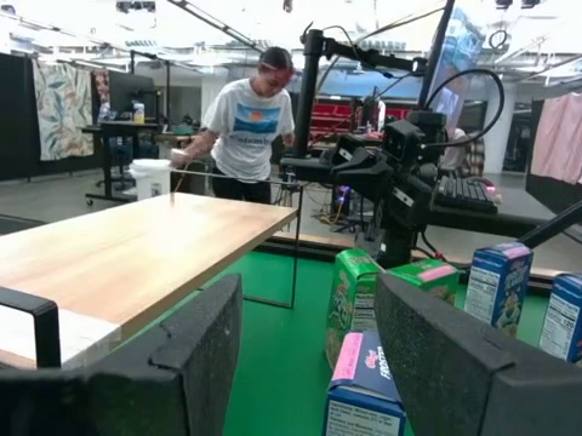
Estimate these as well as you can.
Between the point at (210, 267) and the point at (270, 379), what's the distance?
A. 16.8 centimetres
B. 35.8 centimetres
A
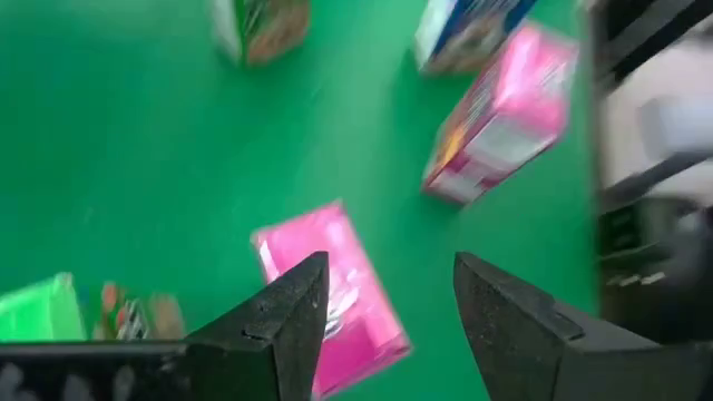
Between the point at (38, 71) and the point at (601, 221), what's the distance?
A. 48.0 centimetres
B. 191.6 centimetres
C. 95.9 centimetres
A
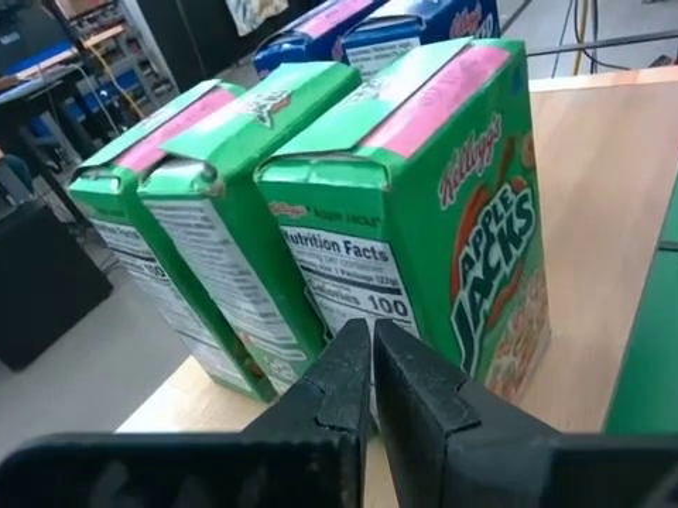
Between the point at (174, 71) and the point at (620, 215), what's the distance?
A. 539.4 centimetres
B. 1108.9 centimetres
A
